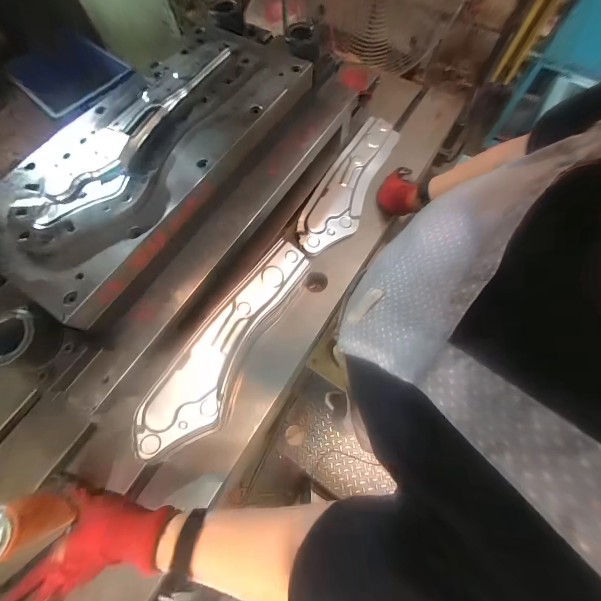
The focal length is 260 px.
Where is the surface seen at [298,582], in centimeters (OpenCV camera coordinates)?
(-0.2, 24.3, 22.7)

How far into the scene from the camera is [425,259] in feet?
0.810

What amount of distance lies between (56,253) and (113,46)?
1.096 metres

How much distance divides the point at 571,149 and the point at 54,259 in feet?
1.922

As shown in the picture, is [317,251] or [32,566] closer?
[32,566]

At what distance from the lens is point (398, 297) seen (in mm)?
249

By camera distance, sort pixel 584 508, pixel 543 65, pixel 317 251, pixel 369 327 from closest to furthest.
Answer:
pixel 584 508, pixel 369 327, pixel 317 251, pixel 543 65

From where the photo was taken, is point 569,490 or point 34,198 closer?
point 569,490

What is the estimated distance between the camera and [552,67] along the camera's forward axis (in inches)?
60.12

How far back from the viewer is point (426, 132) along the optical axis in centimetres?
82.0

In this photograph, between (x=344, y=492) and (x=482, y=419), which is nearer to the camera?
(x=482, y=419)

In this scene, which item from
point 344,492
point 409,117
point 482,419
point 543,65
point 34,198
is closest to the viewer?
point 482,419

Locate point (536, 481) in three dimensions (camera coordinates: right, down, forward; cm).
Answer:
(10.5, 8.1, 11.7)

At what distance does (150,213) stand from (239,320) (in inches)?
8.61

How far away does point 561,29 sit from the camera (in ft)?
4.472

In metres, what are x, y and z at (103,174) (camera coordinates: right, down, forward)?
(-0.307, -0.196, 0.411)

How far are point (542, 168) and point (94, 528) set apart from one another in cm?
57.5

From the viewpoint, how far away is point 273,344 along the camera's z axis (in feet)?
2.056

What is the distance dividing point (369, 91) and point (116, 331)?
3.001 feet

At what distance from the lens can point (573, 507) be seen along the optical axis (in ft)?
0.348

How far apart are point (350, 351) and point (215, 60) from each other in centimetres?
58.0

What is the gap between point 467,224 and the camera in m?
0.232

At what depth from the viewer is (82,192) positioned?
0.403m
